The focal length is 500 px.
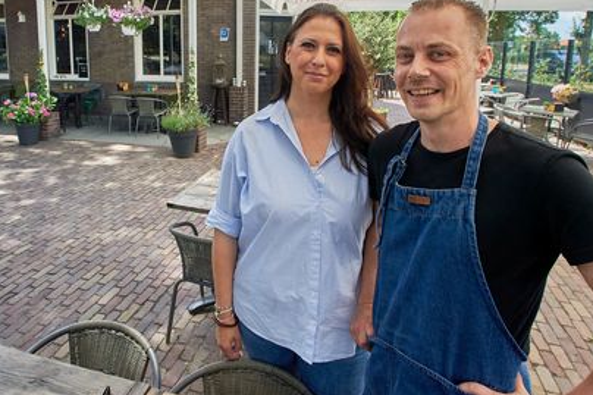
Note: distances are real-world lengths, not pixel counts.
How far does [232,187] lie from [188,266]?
5.25ft

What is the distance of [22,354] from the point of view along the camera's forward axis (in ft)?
5.78

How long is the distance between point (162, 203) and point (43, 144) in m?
4.84

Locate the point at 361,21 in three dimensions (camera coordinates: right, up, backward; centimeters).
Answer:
(281, 785, -2247)

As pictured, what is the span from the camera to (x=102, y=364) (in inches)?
78.2

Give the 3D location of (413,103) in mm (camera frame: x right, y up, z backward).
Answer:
(279, 233, -1269)

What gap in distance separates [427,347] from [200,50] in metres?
11.3

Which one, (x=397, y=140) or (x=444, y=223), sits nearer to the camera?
(x=444, y=223)

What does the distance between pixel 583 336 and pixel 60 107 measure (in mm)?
10956

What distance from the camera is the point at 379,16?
78.3ft

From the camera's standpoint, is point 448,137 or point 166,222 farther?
point 166,222

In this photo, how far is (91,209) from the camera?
19.7 feet

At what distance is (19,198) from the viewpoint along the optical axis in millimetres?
6249

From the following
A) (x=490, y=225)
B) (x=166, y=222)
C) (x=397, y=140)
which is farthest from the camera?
(x=166, y=222)

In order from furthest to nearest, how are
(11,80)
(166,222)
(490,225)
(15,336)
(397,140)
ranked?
1. (11,80)
2. (166,222)
3. (15,336)
4. (397,140)
5. (490,225)

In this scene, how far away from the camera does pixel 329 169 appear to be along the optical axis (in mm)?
1689

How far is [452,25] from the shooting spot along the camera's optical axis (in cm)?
125

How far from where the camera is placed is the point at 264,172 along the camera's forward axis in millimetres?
1717

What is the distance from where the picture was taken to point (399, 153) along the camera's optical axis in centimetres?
146

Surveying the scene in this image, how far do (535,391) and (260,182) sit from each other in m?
2.48

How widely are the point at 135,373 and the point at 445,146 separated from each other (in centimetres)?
143

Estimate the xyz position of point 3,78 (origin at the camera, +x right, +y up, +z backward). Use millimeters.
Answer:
(-8676, 3525, -13596)
